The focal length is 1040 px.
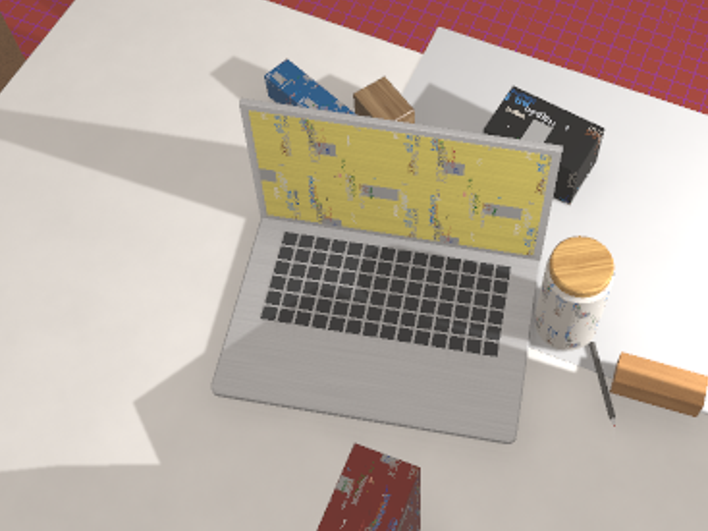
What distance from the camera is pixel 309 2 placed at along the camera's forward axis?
259.7 cm

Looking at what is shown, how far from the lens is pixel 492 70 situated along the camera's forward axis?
132.0cm

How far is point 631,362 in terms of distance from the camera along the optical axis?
1.089m

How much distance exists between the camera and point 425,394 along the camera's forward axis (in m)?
1.111

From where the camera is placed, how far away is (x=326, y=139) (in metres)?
1.074

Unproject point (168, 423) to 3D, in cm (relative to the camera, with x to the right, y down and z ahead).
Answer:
(-19.3, 16.5, 112.8)

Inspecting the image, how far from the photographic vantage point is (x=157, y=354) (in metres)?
1.166

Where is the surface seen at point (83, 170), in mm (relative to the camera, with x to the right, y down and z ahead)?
(-323, -115, 1282)

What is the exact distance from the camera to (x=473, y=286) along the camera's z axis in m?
1.165

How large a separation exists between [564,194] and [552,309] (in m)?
0.198

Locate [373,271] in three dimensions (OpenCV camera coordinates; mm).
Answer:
(22, 6, 1181)

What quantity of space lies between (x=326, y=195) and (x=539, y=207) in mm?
236

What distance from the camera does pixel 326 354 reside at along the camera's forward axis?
3.737 ft

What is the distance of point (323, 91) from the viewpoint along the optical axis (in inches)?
49.78
